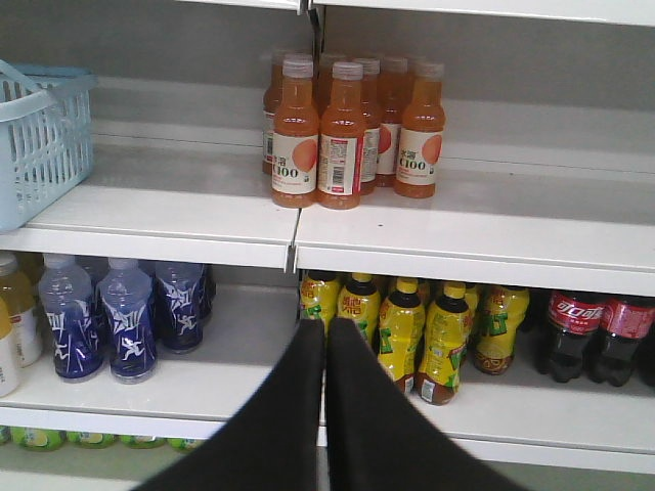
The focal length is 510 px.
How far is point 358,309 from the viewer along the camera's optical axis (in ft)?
2.485

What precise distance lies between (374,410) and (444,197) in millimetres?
731

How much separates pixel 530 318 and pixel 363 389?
927 millimetres

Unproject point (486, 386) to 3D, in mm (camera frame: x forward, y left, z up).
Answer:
(832, -264, -256)

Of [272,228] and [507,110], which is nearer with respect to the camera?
[272,228]

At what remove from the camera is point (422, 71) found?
2.356 ft

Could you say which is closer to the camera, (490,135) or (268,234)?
(268,234)

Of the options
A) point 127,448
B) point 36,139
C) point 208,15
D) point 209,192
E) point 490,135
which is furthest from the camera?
point 127,448

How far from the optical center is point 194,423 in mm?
744

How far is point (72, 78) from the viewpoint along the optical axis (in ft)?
2.173

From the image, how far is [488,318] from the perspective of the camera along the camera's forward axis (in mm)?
820

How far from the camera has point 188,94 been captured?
88.4 cm

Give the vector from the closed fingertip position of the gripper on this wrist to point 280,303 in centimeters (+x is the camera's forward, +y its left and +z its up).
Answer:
(89.5, 8.8, -11.8)

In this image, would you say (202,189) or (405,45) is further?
(405,45)

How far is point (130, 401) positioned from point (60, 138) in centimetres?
39.3

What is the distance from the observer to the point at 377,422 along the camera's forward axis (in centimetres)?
7.5

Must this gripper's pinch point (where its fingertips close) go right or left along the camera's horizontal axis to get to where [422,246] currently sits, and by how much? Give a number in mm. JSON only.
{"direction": "right", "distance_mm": 121}

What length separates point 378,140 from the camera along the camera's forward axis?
2.454 ft

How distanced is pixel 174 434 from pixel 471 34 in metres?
0.770

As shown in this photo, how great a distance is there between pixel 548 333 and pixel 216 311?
592 millimetres

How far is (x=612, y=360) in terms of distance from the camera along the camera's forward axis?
32.70 inches

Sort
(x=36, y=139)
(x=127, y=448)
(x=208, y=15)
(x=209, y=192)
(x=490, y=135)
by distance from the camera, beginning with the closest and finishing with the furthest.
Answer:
(x=36, y=139), (x=209, y=192), (x=208, y=15), (x=490, y=135), (x=127, y=448)

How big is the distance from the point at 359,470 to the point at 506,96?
0.894 metres

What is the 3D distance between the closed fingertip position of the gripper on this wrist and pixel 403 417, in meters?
0.045

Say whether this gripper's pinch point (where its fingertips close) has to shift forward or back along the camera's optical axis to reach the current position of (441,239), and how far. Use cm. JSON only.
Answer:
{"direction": "forward", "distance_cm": 53.0}

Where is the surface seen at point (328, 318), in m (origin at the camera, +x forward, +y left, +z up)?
(0.805, -0.005, -0.141)

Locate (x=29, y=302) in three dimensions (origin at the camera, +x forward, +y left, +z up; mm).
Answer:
(783, 453, -111)
